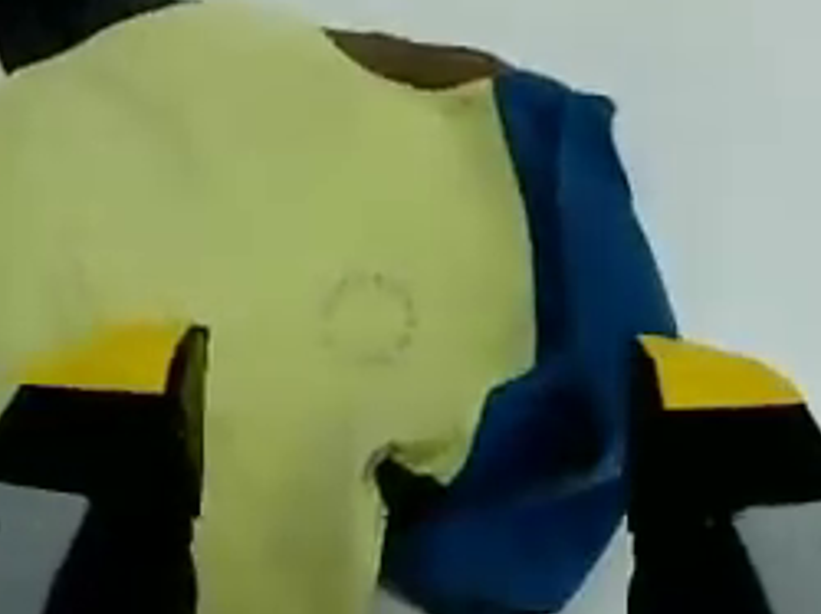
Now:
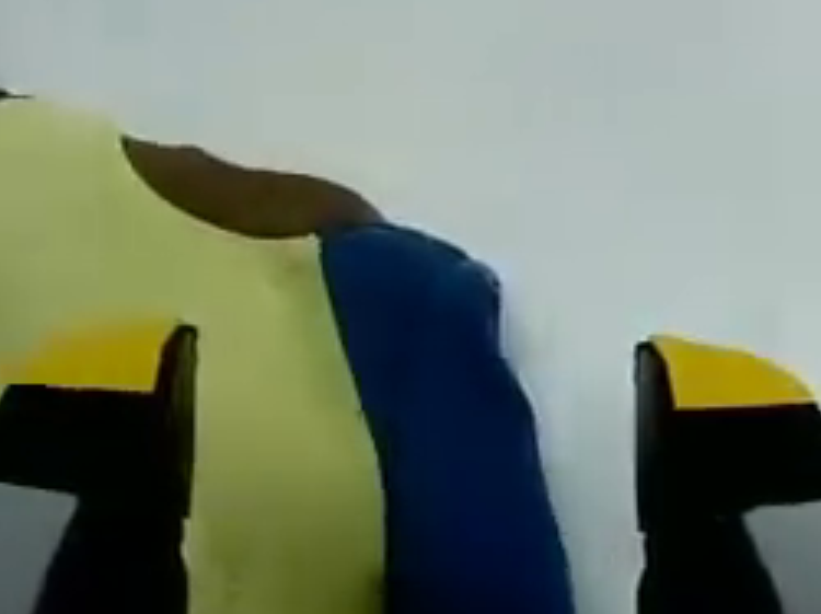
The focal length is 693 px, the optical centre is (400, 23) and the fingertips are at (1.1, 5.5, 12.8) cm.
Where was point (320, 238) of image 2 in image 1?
[492, 79]
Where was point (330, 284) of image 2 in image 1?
[502, 112]
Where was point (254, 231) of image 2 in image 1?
[434, 84]
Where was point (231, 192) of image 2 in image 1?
[418, 59]
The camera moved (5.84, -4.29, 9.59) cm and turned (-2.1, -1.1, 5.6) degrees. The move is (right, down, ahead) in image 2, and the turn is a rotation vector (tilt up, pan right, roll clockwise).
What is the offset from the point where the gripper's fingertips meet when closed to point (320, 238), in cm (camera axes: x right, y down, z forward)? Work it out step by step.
In image 1: (492, 79)
Lens distortion: small
Corrected for the turn = (492, 79) rotated by (2.1, 1.1, -5.6) degrees = (509, 44)
Parallax in y = 44 - 238 = -194 px
Pixels from centre = 44 - 23 = 21 px
Depth = (focal length * move down - pixels from centre * move ahead) / parallax = (693 * (-4.29) - 21 * 9.59) / (-194) = (-2972.97 - 201.39) / (-194) = -3174.36 / (-194) = 16.4 cm
Right of the camera ~ -2.0 cm
Down from the camera ~ 5.2 cm
Offset = (right, down, depth) - fingertips = (-2.0, 5.2, 16.4) - (1.1, 5.5, 12.8) = (-3.1, -0.3, 3.6) cm
Would the fingertips close on that exact spot? no
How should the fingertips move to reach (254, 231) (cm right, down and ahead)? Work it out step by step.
In image 1: (434, 84)
Lens distortion: small
Corrected for the turn = (434, 84) rotated by (2.1, 1.1, -5.6) degrees = (452, 54)
Parallax in x = 452 - 254 = 198 px
Pixels from centre = 452 - 400 = 52 px
Depth = (focal length * move right - pixels from centre * move ahead) / parallax = (693 * 5.84 - 52 * 9.59) / 198 = (4047.12 - 498.68) / 198 = 3548.44 / 198 = 17.9 cm
Right of the camera ~ -3.9 cm
Down from the camera ~ 5.6 cm
Offset = (right, down, depth) - fingertips = (-3.9, 5.6, 17.9) - (1.1, 5.5, 12.8) = (-5.0, 0.1, 5.1) cm
Would the fingertips close on that exact spot? no
